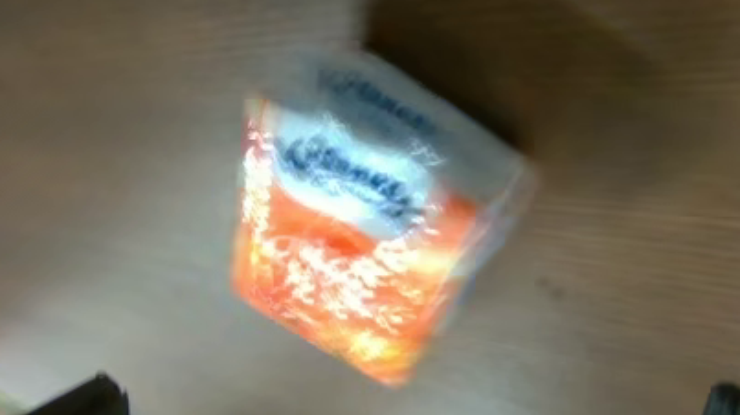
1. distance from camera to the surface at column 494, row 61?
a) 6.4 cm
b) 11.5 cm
b) 11.5 cm
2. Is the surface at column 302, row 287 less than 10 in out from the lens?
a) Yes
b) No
a) Yes
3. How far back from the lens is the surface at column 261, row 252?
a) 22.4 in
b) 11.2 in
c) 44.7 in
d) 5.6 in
d) 5.6 in
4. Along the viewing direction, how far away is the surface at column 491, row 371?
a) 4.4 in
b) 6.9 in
b) 6.9 in
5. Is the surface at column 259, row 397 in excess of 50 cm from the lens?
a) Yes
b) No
b) No
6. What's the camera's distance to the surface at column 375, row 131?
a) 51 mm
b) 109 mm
b) 109 mm
